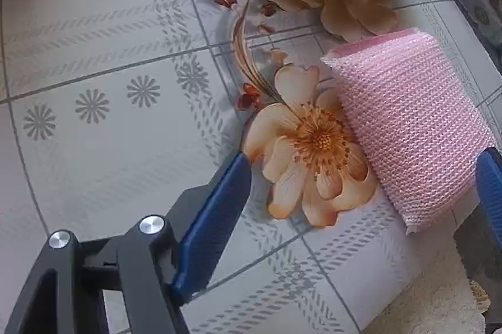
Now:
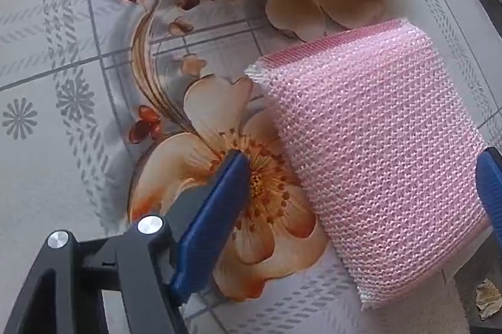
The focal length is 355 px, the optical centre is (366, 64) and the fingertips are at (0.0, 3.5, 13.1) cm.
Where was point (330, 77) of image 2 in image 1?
[380, 63]
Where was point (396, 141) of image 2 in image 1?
[424, 106]
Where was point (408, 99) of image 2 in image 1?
[428, 79]
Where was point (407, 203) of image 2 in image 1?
[432, 151]
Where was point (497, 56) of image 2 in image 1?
[481, 59]
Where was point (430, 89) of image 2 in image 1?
[441, 75]
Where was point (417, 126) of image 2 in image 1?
[436, 97]
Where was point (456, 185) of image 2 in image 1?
[464, 139]
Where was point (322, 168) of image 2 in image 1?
[375, 125]
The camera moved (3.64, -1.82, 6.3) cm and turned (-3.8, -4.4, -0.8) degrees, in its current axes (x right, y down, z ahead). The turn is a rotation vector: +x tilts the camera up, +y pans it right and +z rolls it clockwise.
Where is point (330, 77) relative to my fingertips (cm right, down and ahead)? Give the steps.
In image 1: (380, 63)
Lens distortion: small
Corrected for the turn = (380, 63) rotated by (3.8, 4.4, 0.8) degrees = (408, 40)
Parallax in x = 408 - 330 = 78 px
Pixels from centre = 408 - 366 = 42 px
Depth = (focal length × move right - pixels from centre × move ahead) / parallax = (355 × 3.64 - 42 × 6.3) / 78 = (1292.2 - 264.6) / 78 = 1027.6 / 78 = 13.2 cm
Right of the camera = (x - centre x) × depth / focal length = (330 - 366) × 13.2 / 355 = -1.3 cm
Down from the camera = (y - centre y) × depth / focal length = (77 - 64) × 13.2 / 355 = 0.5 cm
From the fingertips = (right, down, depth) - fingertips = (-1.3, 0.5, 13.2) - (0.0, 3.5, 13.1) = (-1.3, -3.0, 0.1) cm
Between the fingers? no
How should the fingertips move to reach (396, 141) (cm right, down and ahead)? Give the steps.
In image 1: (424, 106)
Lens distortion: small
Corrected for the turn = (424, 106) rotated by (3.8, 4.4, 0.8) degrees = (452, 84)
Parallax in y = 84 - 141 = -57 px
Pixels from centre = 84 - 64 = 20 px
Depth = (focal length × move down - pixels from centre × move ahead) / parallax = (355 × (-1.82) - 20 × 6.3) / (-57) = (-646.1 - 126) / (-57) = -772.1 / (-57) = 13.5 cm
Right of the camera = (x - centre x) × depth / focal length = (396 - 366) × 13.5 / 355 = 1.1 cm
Down from the camera = (y - centre y) × depth / focal length = (141 - 64) × 13.5 / 355 = 2.9 cm
From the fingertips = (right, down, depth) - fingertips = (1.1, 2.9, 13.5) - (0.0, 3.5, 13.1) = (1.1, -0.6, 0.4) cm
Between the fingers? maybe
